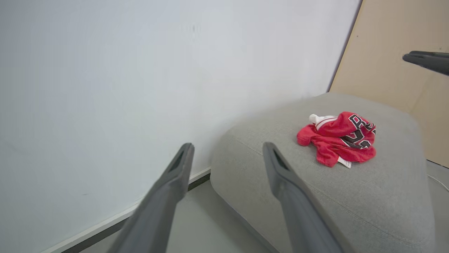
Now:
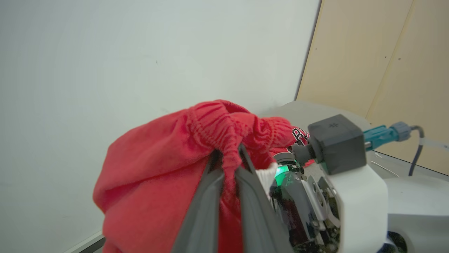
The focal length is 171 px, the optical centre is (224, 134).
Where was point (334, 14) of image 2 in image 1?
out of view
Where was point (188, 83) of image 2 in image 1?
[223, 55]
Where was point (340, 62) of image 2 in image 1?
[386, 52]
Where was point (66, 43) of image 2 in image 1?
out of view
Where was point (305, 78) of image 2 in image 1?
[342, 68]
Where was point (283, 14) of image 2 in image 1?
out of view
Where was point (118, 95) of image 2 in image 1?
[148, 57]
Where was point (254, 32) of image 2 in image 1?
[298, 6]
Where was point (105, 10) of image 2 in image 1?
out of view
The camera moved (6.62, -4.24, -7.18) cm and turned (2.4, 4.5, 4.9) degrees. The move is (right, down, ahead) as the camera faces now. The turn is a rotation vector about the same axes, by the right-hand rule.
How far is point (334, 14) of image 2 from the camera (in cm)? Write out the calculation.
In image 1: out of view, so can't triangulate
Depth by eye ≈ 112.5 cm
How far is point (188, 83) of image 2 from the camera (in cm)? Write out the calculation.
In image 1: (223, 55)
Lens distortion: small
Corrected for the turn = (223, 55) rotated by (-2.4, -4.5, -4.9) degrees = (203, 64)
Shift in y = 64 − 83 = -19 px
Pixels from centre = 64 − 134 = -70 px
Depth = (focal length × move down − pixels from centre × move ahead) ÷ shift = (171 × (-4.24) − (-70) × (-7.18)) ÷ (-19) = (-725.04 − 502.6) ÷ (-19) = -1227.64 ÷ (-19) = 64.6 cm
